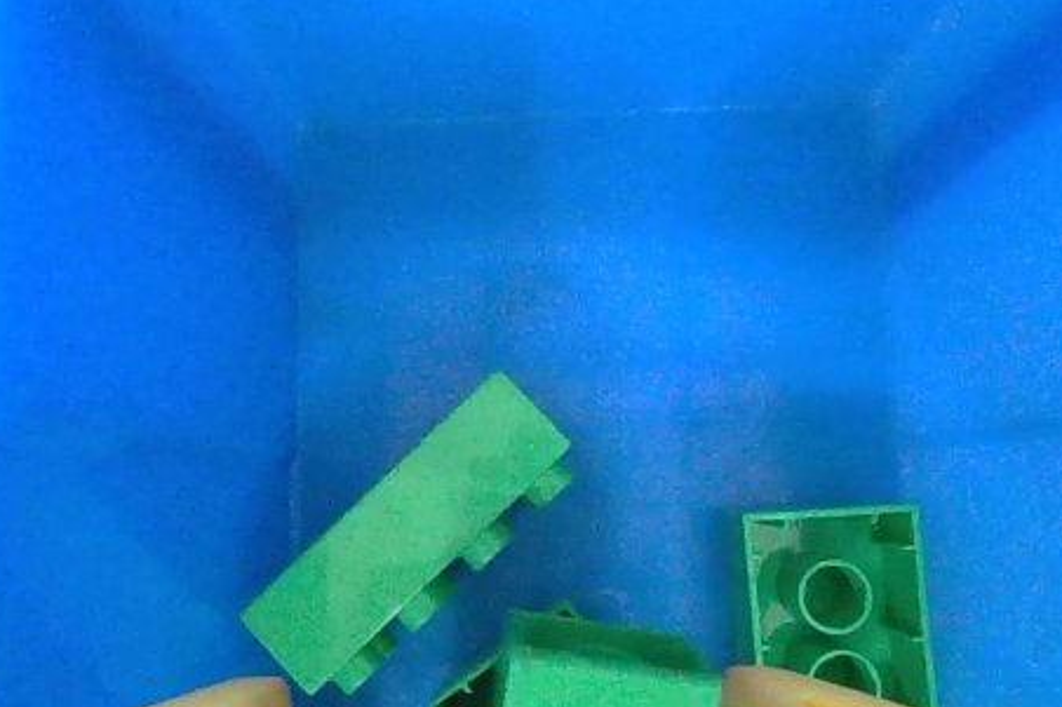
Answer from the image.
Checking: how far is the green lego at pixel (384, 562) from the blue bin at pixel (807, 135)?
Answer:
Around 12.4 cm
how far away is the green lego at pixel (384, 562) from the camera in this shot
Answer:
Around 16.0 cm
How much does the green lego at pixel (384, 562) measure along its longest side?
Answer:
Around 6.2 cm
